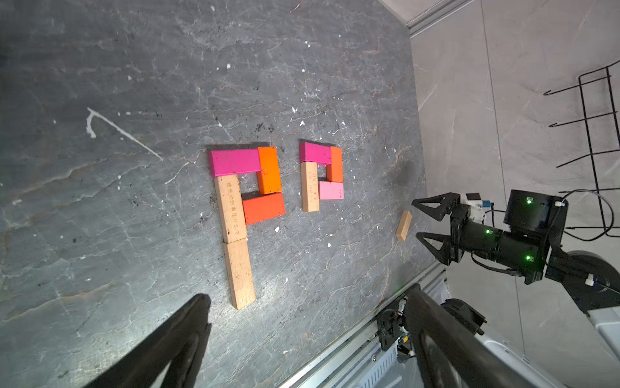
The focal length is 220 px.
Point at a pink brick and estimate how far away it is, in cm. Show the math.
Pixel: (231, 162)
Edge pixels: (210, 164), (259, 158)
Size in pixels = sqrt((259 - 210)^2 + (164 - 158)^2) = 49 px
True size: about 6.0 cm
Distance from the camera = focal length * true size / size in pixels = 220 * 6.0 / 49 = 26.9 cm
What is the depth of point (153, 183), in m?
0.220
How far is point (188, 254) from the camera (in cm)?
23.5
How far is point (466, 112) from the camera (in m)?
0.647
